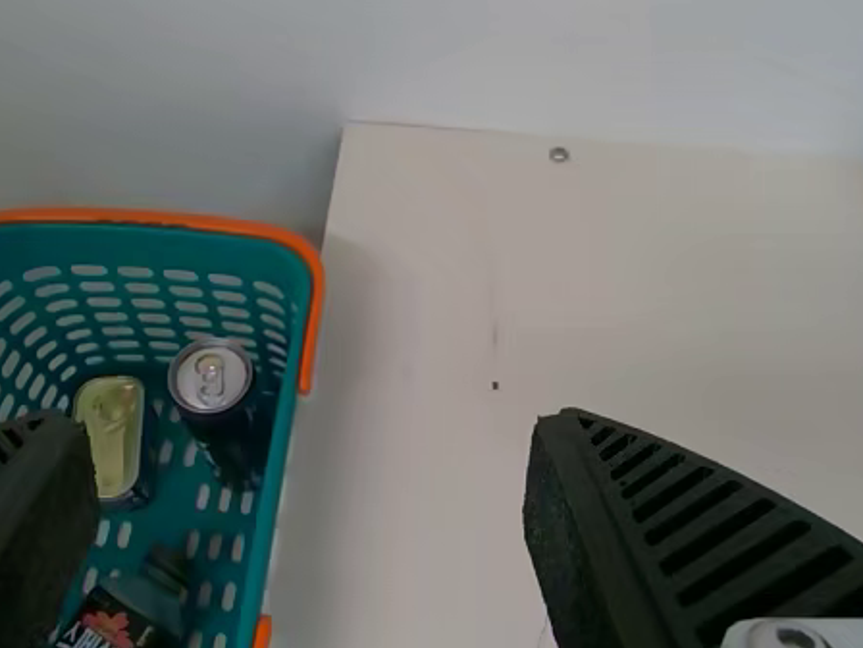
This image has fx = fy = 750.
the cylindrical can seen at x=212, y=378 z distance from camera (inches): 19.0
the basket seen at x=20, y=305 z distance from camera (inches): 21.8
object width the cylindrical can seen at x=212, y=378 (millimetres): 49
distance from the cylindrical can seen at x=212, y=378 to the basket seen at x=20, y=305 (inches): 7.1
